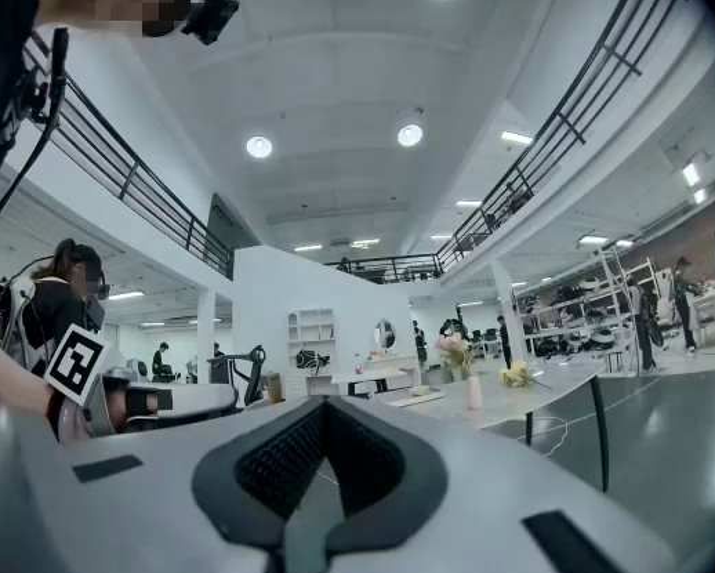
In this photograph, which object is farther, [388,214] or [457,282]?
[388,214]

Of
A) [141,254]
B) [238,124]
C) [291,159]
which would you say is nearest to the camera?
[141,254]

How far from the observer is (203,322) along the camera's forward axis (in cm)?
294.7

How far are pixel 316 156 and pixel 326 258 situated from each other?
180.74 inches

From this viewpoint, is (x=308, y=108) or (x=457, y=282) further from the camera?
(x=457, y=282)

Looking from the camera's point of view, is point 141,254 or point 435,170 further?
point 435,170

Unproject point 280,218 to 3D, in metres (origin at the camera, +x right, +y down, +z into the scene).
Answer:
(-2.530, -2.292, 6.485)

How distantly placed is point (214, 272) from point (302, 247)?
16.056 ft

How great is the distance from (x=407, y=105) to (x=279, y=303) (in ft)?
16.221

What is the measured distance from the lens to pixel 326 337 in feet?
12.600

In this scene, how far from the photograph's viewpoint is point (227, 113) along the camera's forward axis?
2.897m

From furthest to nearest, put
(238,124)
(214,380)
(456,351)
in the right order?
(238,124) > (214,380) > (456,351)

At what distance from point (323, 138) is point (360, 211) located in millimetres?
3020

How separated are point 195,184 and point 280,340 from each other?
3.547 m

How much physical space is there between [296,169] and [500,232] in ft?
15.753

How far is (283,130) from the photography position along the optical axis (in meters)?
3.660

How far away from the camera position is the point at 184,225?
2.807 meters

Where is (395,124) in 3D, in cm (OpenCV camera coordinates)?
(94.0, -361.6, 403.2)

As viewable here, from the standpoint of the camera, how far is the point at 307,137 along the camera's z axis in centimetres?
397.2

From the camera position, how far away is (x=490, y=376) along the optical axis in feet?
3.794

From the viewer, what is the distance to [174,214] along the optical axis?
2556 millimetres

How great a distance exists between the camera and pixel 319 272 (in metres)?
4.226

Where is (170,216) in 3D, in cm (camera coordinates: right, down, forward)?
(-281.6, -110.7, 235.0)
